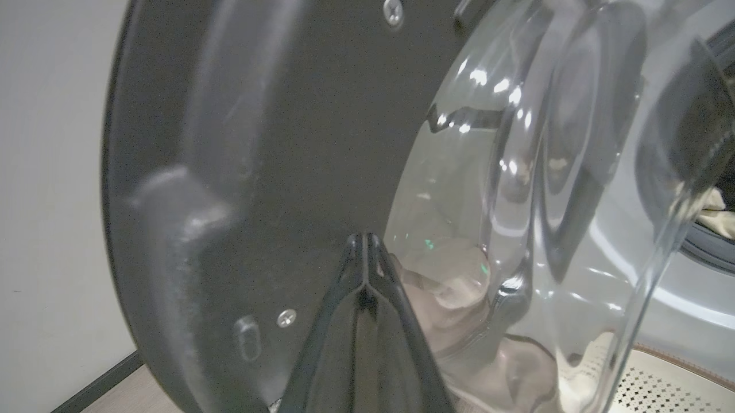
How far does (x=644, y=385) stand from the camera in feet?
1.388

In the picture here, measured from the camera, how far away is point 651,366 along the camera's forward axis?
0.409 meters

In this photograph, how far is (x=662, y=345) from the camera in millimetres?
402

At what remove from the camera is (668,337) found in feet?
1.290

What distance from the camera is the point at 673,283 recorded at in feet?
1.202
